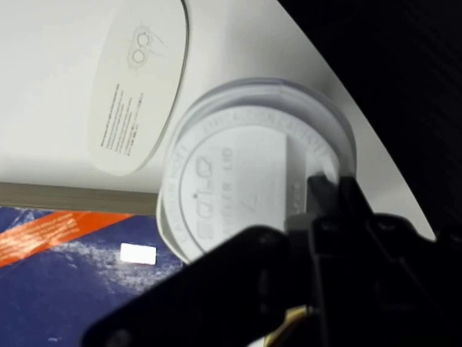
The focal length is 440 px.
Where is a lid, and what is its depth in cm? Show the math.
Pixel: (263, 135)
Endpoints: (161, 189), (347, 123)
Span in pixels = √((347 − 161)² + (189 − 123)²) = 197 px
Real span ≈ 8.3 cm
Distance = focal length × real span / span in pixels = 440 × 8.3 / 197 = 18.5 cm
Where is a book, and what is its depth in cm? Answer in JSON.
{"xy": [61, 252], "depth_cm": 33.8}
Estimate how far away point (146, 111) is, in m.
0.347
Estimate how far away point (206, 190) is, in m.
0.187
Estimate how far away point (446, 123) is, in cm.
115.6
